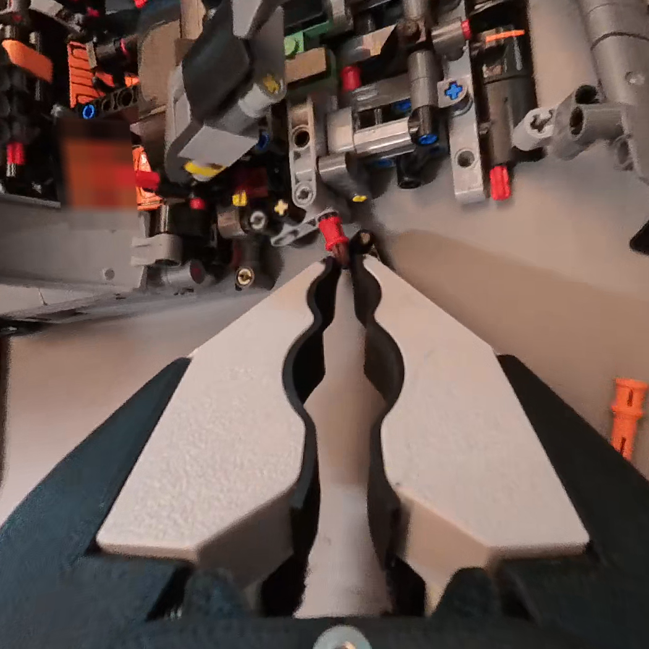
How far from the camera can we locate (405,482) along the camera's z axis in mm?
71

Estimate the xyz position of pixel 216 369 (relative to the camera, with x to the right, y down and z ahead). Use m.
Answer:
(-0.020, 0.008, 0.093)

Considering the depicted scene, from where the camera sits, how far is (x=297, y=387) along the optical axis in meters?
0.096

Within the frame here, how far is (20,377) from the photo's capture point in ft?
0.752

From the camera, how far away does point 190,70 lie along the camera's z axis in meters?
0.100

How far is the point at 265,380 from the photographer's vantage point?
90 millimetres

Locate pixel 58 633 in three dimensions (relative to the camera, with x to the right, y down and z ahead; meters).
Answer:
(-0.029, 0.034, 0.057)

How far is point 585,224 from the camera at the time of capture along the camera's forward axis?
0.128 metres

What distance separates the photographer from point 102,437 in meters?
0.080

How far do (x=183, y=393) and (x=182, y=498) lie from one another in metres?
0.022

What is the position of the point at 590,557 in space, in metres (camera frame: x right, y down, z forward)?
(0.033, 0.029, 0.061)

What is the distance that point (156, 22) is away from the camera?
143 mm

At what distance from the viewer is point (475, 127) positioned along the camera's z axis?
0.134 m
